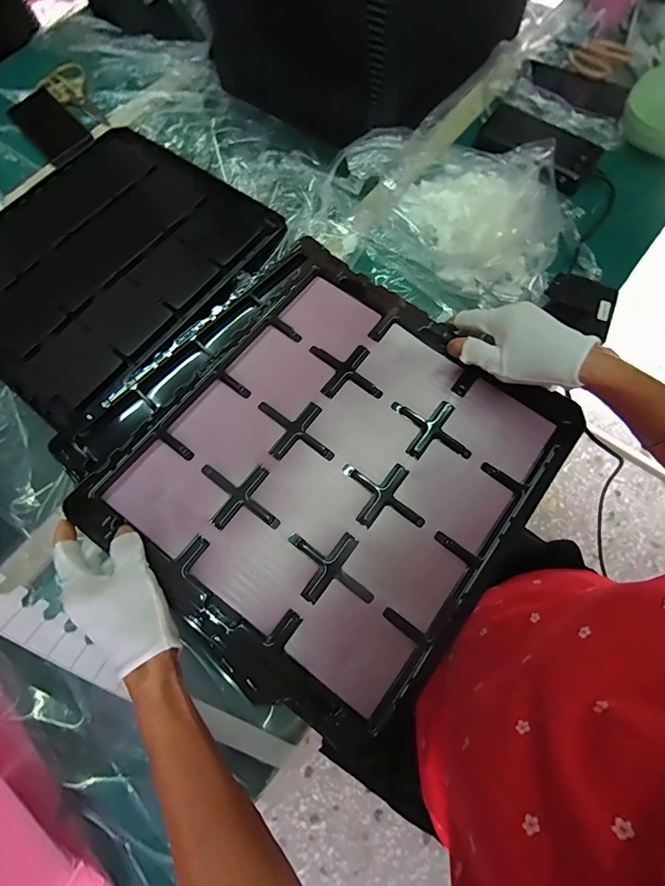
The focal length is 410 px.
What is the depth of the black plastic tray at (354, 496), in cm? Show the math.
Endpoints: (443, 325), (209, 654)
Real size ≈ 38.0 cm
Size in the image = √((443 - 209)² + (654 - 325)²) = 404 px
Depth = focal length × real size / size in the image = 410 × 38.0 / 404 = 38.6 cm
